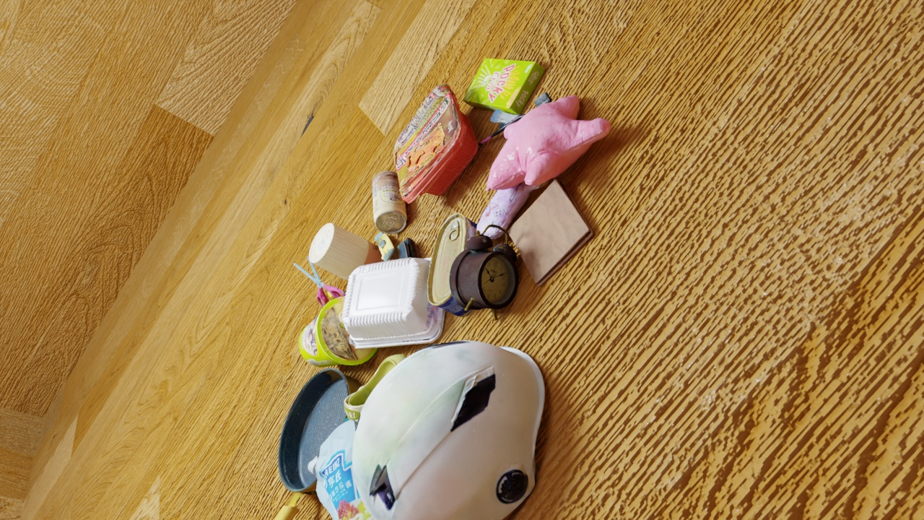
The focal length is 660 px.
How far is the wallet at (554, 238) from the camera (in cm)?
85.7
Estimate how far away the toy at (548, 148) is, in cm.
89.7
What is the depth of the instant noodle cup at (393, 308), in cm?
100.0
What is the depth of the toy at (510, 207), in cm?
92.7
